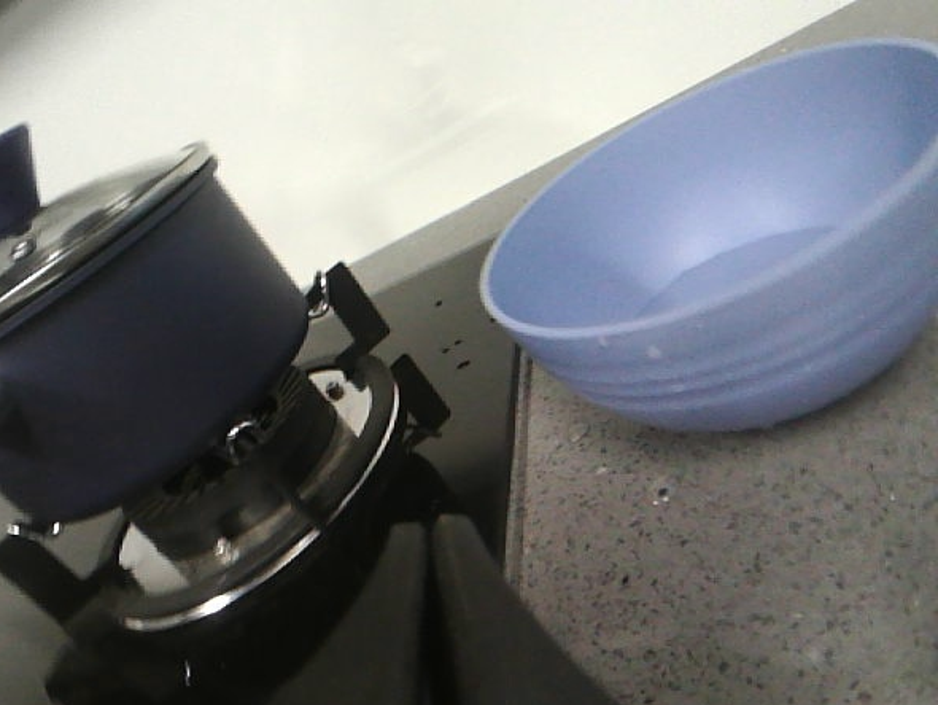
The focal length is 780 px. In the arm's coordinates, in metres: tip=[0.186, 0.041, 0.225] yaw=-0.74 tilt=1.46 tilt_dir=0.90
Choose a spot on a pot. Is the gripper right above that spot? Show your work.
Pot: at (113, 366)
Where the gripper would land: below the image
Error right in the image ≈ -0.125 m
Error up in the image ≈ 0.165 m
Image right, in the arm's axes = (cos(yaw), sin(yaw)) = (cos(-0.74), sin(-0.74)) = (0.738, -0.674)
Image up, in the arm's axes = (-sin(yaw), cos(yaw)) = (0.674, 0.738)
Move = error right × image right + error up × image up = -0.125 × (0.738, -0.674) + 0.165 × (0.674, 0.738) = (0.019, 0.206) m
New position = tip + move = (0.186, 0.041) + (0.019, 0.206) = (0.205, 0.247) m
Distance to move = √(0.019² + 0.206²) = 0.207 m
Lined up (within 0.02 m)? 0.207 ≥ 0.02, so no
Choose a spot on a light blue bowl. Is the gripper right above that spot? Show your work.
Light blue bowl: at (732, 257)
Where the gripper would land: below the image
Error right in the image ≈ 0.089 m
Error up in the image ≈ 0.202 m
Image right, in the arm's axes = (cos(yaw), sin(yaw)) = (cos(-0.74), sin(-0.74)) = (0.738, -0.674)
Image up, in the arm's axes = (-sin(yaw), cos(yaw)) = (0.674, 0.738)
Move = error right × image right + error up × image up = 0.089 × (0.738, -0.674) + 0.202 × (0.674, 0.738) = (0.202, 0.089) m
New position = tip + move = (0.186, 0.041) + (0.202, 0.089) = (0.388, 0.130) m
Distance to move = √(0.202² + 0.089²) = 0.221 m
Lined up (within 0.02 m)? 0.221 ≥ 0.02, so no
